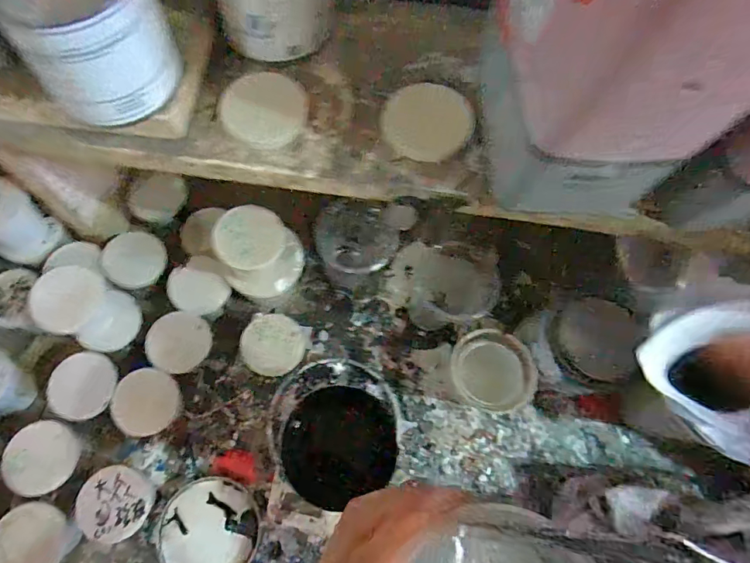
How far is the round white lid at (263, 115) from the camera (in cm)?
39.2
